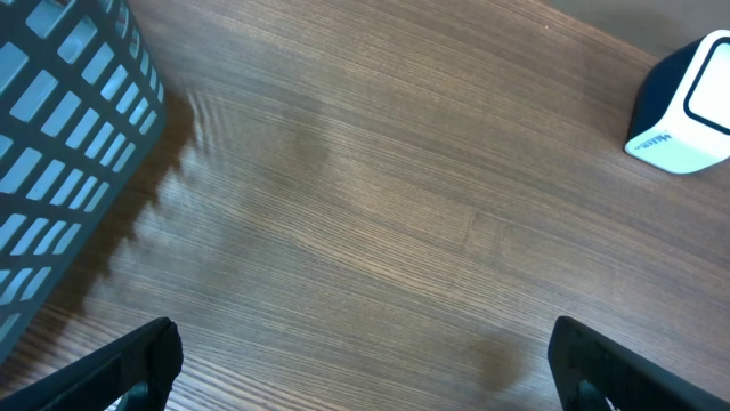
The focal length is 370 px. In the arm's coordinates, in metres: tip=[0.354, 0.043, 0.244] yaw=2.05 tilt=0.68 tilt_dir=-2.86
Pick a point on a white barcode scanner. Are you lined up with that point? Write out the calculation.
White barcode scanner: pixel (680, 121)
Where the gripper would land if lowered vertically: (320, 298)
Offset right in the image: about 0.353 m
Offset up in the image: about 0.176 m
Image right, in the arm's axes = (cos(yaw), sin(yaw)) = (cos(2.05), sin(2.05)) = (-0.461, 0.887)
Image up, in the arm's axes = (-sin(yaw), cos(yaw)) = (-0.887, -0.461)
Move = offset right * image right + offset up * image up = 0.353 * (-0.461, 0.887) + 0.176 * (-0.887, -0.461) = (-0.319, 0.232) m
New position = tip + move = (0.354, 0.043) + (-0.319, 0.232) = (0.035, 0.275) m
Length of the move = sqrt((-0.319)^2 + 0.232^2) = 0.394 m
Lined up (within 0.02 m)? 0.394 >= 0.02, so no
